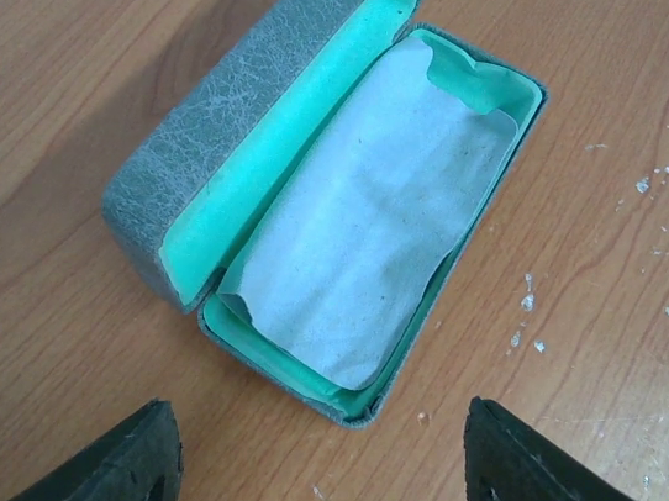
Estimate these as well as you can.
The spot at pixel (341, 263) sits one hundred seventy-five millimetres from the camera.
Taking depth into account, the spot at pixel (626, 165) and the spot at pixel (448, 475) are one hundred fifty-six millimetres apart.
Weighing the spot at pixel (448, 475) against the spot at pixel (651, 182) for camera distance, the nearer is the spot at pixel (448, 475).
In this image, the depth of the spot at pixel (242, 389) is roughly one hundred sixty-two millimetres.
The range from the camera to the spot at pixel (72, 373) is one hundred fifty-six millimetres.
The camera is separated from the spot at pixel (149, 376) by one hundred fifty-nine millimetres.
The camera is separated from the spot at pixel (626, 165) by two hundred eighteen millimetres.
The Euclidean distance from the spot at pixel (149, 376) to the spot at pixel (341, 263) measures seventy-six millimetres.
